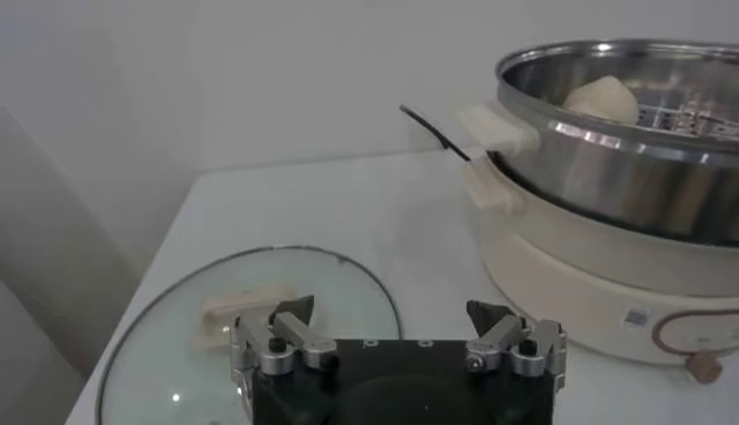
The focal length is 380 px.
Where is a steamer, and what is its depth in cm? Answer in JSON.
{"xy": [624, 150], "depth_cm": 26.3}
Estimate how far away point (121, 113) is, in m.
0.61
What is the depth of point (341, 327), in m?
0.40
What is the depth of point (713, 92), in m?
0.41
